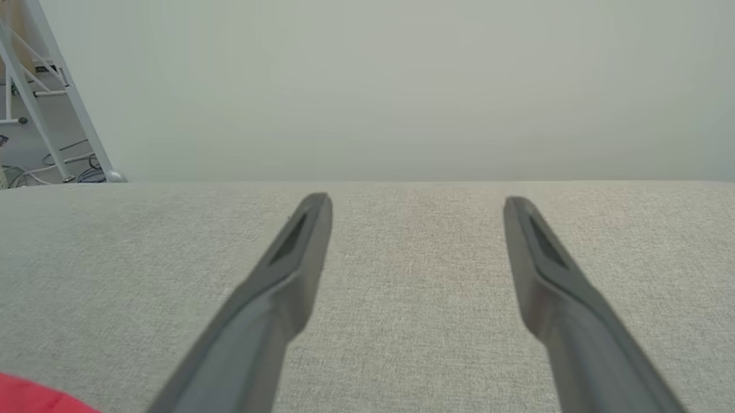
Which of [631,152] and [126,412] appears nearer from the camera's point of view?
[126,412]

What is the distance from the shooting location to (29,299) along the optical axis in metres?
0.384

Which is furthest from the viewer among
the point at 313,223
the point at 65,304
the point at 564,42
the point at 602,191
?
the point at 564,42

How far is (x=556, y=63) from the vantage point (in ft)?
1.872

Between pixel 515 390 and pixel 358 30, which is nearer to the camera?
pixel 515 390

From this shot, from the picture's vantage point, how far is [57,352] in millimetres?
331

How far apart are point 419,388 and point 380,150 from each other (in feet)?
1.635

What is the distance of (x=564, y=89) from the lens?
23.20 inches

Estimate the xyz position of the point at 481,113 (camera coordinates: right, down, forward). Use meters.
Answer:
(0.172, -0.142, 0.641)

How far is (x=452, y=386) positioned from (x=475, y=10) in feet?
1.589

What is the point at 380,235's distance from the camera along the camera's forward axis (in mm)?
399

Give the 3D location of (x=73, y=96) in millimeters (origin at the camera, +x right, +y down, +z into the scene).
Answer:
(-546, -205, 822)

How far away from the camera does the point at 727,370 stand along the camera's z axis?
248 mm

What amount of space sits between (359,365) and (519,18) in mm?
487

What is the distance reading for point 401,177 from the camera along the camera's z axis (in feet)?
2.433

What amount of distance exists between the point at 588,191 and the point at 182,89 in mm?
659

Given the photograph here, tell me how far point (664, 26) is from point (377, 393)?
0.564 metres

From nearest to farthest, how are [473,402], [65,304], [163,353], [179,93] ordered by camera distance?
[473,402] → [163,353] → [65,304] → [179,93]

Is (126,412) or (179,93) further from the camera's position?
(179,93)

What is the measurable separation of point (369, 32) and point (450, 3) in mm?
123

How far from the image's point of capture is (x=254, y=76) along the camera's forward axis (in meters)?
0.702

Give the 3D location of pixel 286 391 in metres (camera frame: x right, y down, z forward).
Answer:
(-0.049, 0.112, 0.279)

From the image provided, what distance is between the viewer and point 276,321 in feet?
0.274
